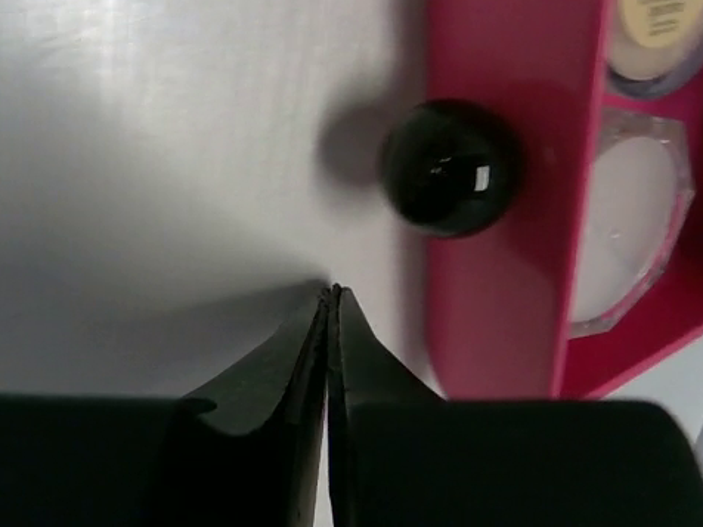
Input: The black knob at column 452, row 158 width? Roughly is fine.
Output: 28 millimetres.
